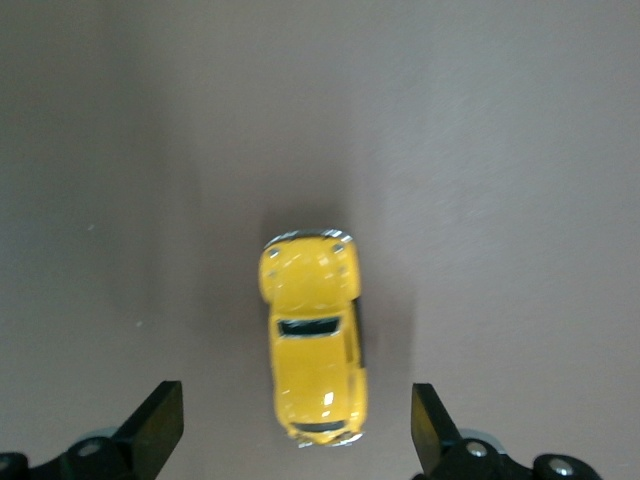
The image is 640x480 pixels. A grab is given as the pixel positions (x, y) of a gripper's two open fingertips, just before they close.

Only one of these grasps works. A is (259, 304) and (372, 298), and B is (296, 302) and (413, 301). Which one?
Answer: A

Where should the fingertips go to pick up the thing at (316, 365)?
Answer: [[259, 338], [379, 328]]

